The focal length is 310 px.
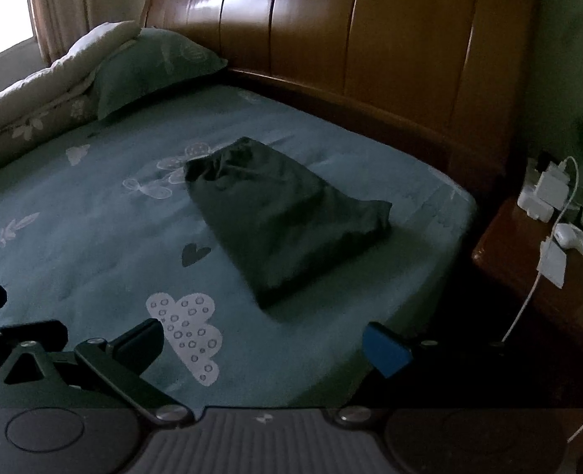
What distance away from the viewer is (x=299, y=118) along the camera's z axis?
0.695m

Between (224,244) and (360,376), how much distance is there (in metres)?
0.223

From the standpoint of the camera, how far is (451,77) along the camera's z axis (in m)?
0.442

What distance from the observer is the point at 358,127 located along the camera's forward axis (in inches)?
25.27

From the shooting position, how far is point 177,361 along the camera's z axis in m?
0.280

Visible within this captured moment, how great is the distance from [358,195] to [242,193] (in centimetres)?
17.8

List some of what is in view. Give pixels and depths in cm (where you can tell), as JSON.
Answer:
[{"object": "trailing cable", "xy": [532, 291]}, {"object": "bed sheet", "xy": [67, 257], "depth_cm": 37.5}, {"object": "wooden nightstand", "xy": [526, 257], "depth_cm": 34.8}]

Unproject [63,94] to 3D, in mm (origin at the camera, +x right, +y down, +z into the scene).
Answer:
(-730, -483, 731)

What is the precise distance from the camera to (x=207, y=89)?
2.912ft

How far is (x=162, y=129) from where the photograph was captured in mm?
681

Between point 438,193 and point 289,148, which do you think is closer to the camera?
point 438,193

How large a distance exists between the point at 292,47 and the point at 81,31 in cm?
207.8

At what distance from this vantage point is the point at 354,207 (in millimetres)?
411

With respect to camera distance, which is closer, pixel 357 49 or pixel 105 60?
pixel 357 49

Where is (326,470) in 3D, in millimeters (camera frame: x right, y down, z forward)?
(7, 37, 39)

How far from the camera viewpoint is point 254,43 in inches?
30.56

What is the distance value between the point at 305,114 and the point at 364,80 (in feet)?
0.602

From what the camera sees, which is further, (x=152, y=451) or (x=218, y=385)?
(x=218, y=385)
